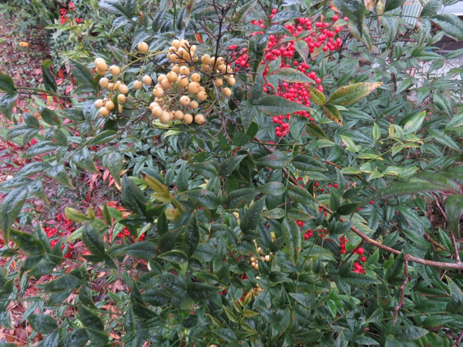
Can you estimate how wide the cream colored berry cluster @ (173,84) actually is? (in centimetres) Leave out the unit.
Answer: 8.2
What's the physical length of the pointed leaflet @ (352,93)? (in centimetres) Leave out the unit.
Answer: 6.0
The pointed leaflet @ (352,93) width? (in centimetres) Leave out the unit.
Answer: 1.9
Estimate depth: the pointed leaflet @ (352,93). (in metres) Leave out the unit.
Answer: 0.374
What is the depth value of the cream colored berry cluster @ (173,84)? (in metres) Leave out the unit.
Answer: 0.381
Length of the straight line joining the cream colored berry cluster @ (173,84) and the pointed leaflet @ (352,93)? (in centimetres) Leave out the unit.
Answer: 18.9
